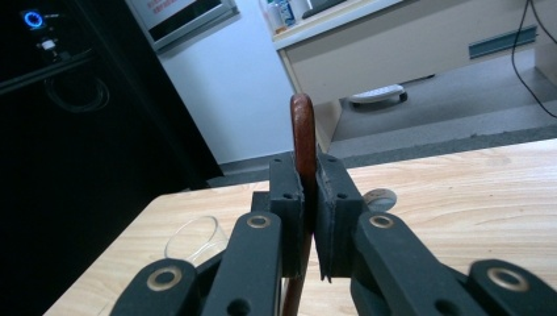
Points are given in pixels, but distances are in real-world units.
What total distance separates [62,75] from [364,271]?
1.677m

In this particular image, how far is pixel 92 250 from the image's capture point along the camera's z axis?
4.426ft

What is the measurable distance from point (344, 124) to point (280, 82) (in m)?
0.595

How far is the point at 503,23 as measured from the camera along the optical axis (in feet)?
3.559

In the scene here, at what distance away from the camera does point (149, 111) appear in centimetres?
152.3

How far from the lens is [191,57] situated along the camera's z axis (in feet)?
5.385

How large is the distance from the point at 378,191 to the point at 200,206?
0.355 metres

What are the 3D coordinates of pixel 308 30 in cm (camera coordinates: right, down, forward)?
(14.5, -60.4, 135.5)

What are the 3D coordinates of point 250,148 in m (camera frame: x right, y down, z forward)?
(-0.180, -0.064, 1.888)

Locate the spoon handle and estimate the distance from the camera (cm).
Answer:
(302, 141), 9.1 cm

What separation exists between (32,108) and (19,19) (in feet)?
1.254

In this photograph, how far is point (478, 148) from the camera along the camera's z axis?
4.008ft

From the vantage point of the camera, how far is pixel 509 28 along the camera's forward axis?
108.8 centimetres

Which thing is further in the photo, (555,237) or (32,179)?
(32,179)

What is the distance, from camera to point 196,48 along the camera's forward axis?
159.9 centimetres

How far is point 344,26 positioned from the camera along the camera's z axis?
4.254ft

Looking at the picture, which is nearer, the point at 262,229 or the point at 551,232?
the point at 262,229

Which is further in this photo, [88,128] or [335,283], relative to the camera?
[88,128]
